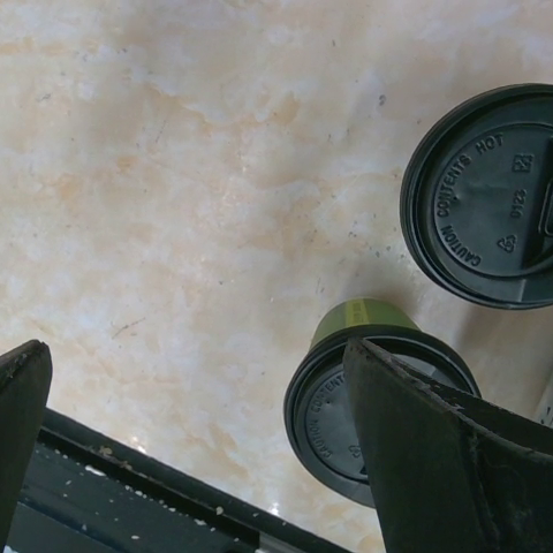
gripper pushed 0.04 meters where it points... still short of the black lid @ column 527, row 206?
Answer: yes
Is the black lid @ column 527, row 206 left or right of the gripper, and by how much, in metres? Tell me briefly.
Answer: 0.127 meters to the right, approximately.
